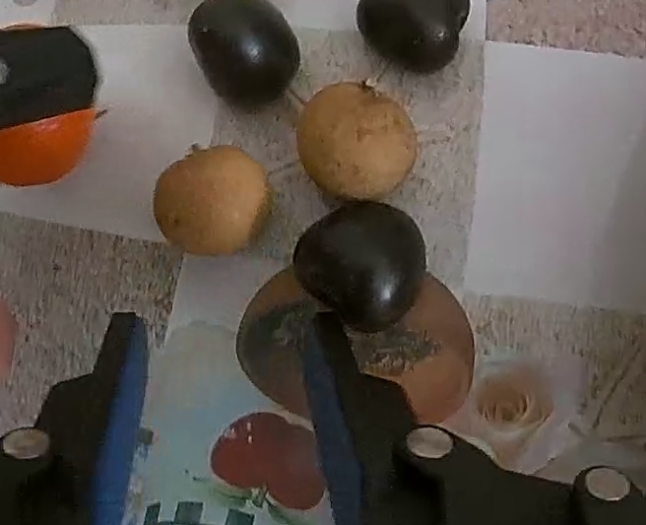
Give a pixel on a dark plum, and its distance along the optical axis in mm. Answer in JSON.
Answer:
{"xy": [361, 265], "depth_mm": 117}

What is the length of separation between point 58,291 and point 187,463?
57 millimetres

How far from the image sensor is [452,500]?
0.244 ft

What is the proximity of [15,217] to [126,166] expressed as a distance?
0.124 ft

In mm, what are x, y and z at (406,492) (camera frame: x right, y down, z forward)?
(12, 32, 81)

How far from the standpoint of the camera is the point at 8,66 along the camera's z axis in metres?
0.09

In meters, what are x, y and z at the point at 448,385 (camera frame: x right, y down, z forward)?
(0.028, 0.027, 0.128)

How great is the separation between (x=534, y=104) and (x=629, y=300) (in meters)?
0.05

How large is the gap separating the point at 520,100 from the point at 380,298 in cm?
6.0

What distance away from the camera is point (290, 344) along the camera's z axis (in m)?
0.14

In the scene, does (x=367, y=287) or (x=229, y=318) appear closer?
(x=367, y=287)

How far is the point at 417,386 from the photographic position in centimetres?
13.0

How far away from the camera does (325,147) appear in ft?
0.40

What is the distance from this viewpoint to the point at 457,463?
8.2 cm

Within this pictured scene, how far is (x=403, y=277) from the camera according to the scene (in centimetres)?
11.8

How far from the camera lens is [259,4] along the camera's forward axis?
129mm

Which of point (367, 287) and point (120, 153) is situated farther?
point (120, 153)
